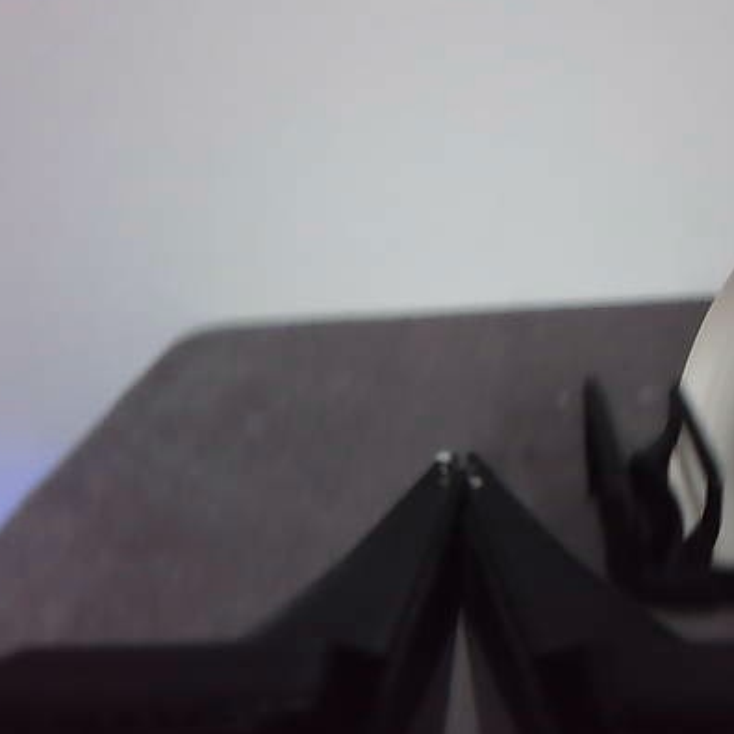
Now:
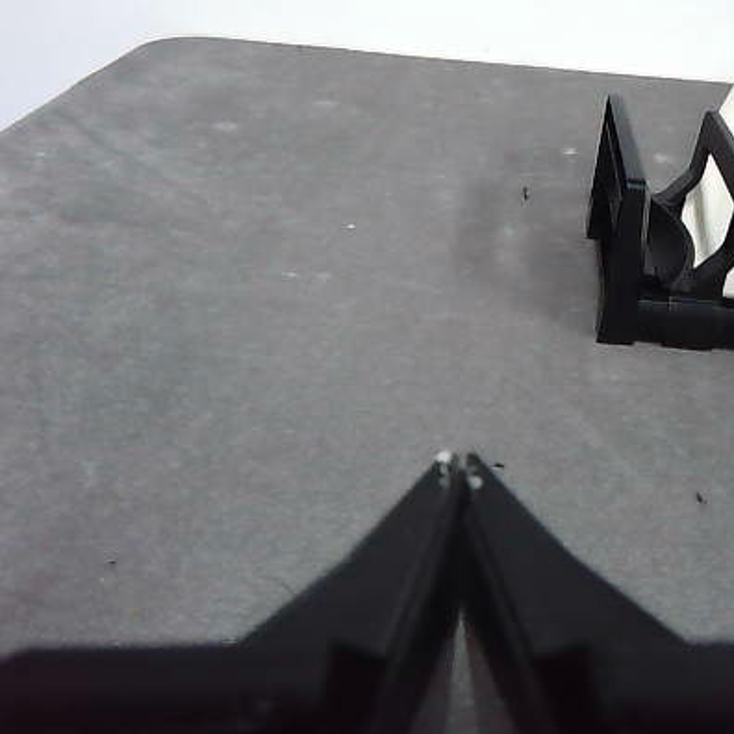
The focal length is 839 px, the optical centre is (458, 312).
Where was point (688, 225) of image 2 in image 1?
[676, 484]
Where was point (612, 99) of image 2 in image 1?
[589, 379]
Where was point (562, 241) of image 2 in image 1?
[566, 502]
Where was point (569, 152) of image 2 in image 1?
[563, 400]
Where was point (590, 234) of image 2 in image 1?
[591, 492]
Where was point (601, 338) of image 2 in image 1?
hidden
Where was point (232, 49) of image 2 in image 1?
[253, 332]
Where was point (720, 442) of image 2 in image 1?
hidden
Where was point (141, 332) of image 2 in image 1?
hidden
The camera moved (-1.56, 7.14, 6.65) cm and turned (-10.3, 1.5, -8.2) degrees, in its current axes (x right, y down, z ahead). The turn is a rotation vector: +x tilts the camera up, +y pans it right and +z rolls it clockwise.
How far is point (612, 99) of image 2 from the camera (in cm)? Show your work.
Match in image 1: (589, 379)
Lens distortion: small
Without the rotation = (589, 379) rotated by (10.3, -1.5, 8.2) degrees = (567, 245)
Parallax in y = 245 − 99 = 146 px
Pixels from centre = 245 − 312 = -67 px
Depth = (focal length × move down − pixels from centre × move ahead) ÷ parallax = (839 × 7.14 − (-67) × 6.65) ÷ 146 = (5990.46 − (-445.55)) ÷ 146 = 6436.01 ÷ 146 = 44.1 cm
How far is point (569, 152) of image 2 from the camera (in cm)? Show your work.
Match in image 1: (563, 400)
Lens distortion: small
Without the rotation = (563, 400) rotated by (10.3, -1.5, 8.2) degrees = (538, 262)
Parallax in y = 262 − 152 = 110 px
Pixels from centre = 262 − 312 = -50 px
Depth = (focal length × move down − pixels from centre × move ahead) ÷ parallax = (839 × 7.14 − (-50) × 6.65) ÷ 110 = (5990.46 − (-332.5)) ÷ 110 = 6322.96 ÷ 110 = 57.5 cm
